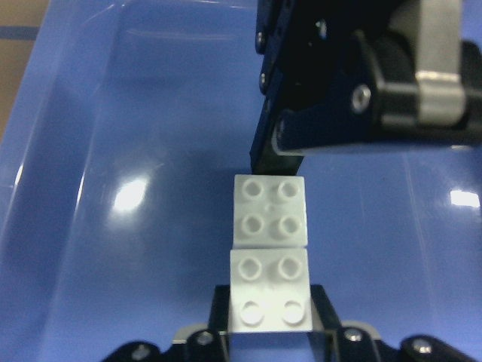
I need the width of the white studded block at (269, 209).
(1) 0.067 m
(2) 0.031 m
2

